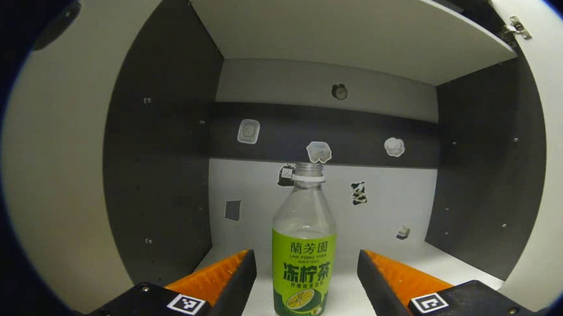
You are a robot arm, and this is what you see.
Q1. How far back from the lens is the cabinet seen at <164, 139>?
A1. 21.7cm or so.

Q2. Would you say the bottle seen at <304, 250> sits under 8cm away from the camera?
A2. no

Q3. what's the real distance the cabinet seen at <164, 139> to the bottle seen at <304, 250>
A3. ~20.2cm

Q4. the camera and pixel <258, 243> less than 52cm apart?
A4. yes

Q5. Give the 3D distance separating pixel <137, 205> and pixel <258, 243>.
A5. My estimate is 26.2cm.

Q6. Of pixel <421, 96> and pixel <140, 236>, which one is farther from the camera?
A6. I'd go with pixel <421, 96>.

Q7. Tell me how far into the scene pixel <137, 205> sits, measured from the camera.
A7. It's about 16.5cm away.

